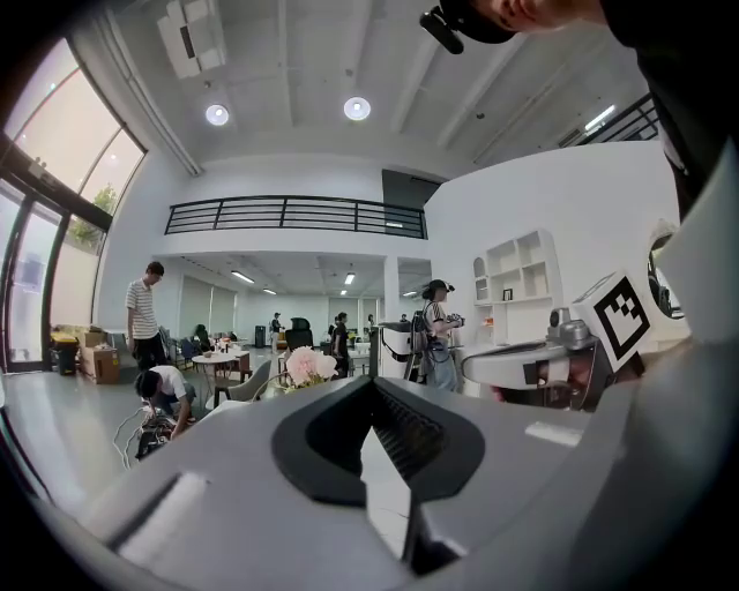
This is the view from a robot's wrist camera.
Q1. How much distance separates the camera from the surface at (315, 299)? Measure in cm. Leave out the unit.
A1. 630.7

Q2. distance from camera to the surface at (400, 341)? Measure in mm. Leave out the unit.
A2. 2142

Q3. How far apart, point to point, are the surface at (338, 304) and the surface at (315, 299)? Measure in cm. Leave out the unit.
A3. 88.6

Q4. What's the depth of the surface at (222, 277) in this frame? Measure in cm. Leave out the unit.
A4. 500.6

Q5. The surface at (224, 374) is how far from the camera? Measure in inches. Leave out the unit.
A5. 104.0

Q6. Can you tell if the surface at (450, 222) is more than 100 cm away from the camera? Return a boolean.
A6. True

